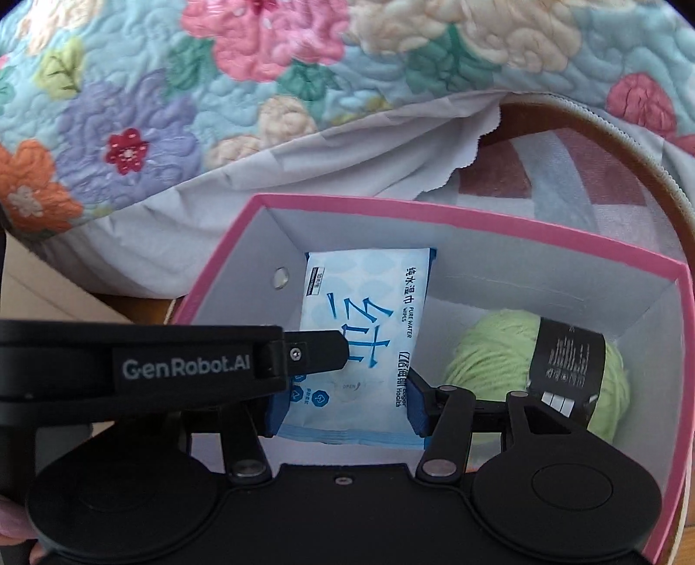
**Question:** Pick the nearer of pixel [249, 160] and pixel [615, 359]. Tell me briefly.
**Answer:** Pixel [615, 359], it seems.

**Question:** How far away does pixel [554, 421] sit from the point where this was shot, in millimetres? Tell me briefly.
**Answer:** The depth is 69 millimeters.

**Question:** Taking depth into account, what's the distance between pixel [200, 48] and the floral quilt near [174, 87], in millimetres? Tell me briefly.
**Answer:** They're about 40 millimeters apart.

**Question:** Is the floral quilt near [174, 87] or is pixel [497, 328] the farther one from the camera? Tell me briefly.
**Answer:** My answer is the floral quilt near [174, 87].

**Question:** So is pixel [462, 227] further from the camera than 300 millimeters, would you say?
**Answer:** nope

